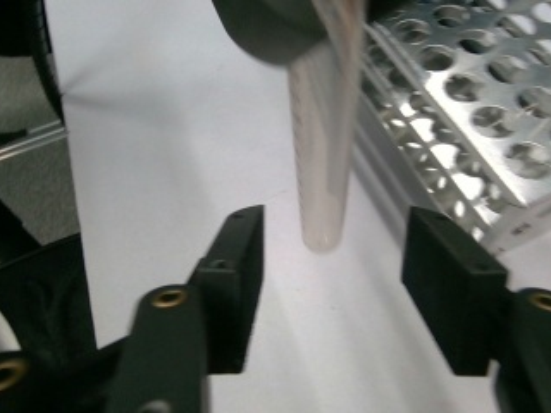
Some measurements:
1. closer to camera: point (x=236, y=54) or point (x=214, y=166)?
point (x=214, y=166)
2. Pick the farther one: point (x=55, y=26) or point (x=433, y=305).
point (x=55, y=26)
3. If you measured straight from point (x=236, y=54) to point (x=260, y=133) with a ruler, what would you get? Round it.
4 inches
4. what is distance of point (x=162, y=200) to the camera
Round it.
10 inches
5. Camera-to-point (x=260, y=133) range? Round it.
11 inches
6. How far off is point (x=427, y=121) from point (x=55, y=26)? Round it.
14 inches
7. So how far is point (x=433, y=305) from point (x=214, y=166)? Round it.
8 inches
